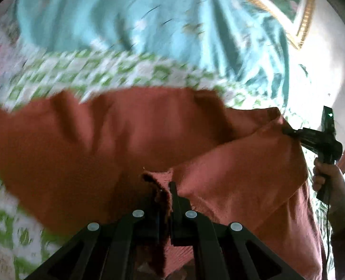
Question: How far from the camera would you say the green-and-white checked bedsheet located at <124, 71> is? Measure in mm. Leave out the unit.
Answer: 298

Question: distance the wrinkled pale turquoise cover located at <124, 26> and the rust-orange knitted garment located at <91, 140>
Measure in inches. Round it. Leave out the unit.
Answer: 12

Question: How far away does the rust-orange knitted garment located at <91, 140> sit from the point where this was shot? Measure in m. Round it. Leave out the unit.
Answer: 0.17

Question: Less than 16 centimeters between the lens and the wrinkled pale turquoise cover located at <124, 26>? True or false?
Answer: False.

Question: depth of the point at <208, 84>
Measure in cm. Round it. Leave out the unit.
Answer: 38

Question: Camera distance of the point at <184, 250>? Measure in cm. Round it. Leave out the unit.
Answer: 9

